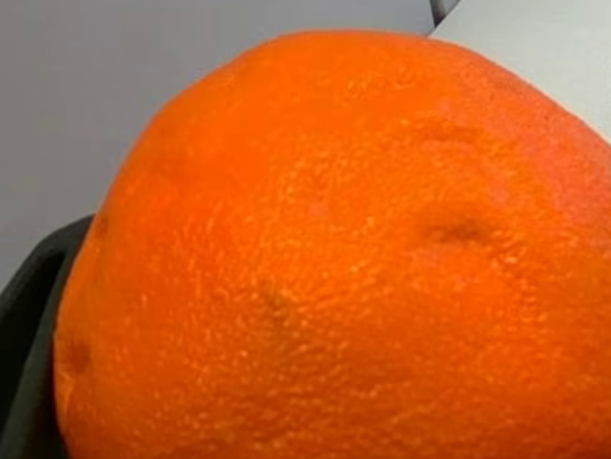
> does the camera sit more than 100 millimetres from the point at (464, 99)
no
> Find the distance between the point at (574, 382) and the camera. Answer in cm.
Depth: 7 centimetres.
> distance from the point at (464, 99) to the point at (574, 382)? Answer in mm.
approx 28 millimetres
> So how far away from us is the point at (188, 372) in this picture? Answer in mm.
About 70 millimetres.
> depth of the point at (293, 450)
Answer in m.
Depth: 0.07 metres.
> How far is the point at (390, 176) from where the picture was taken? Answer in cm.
7 centimetres from the camera.
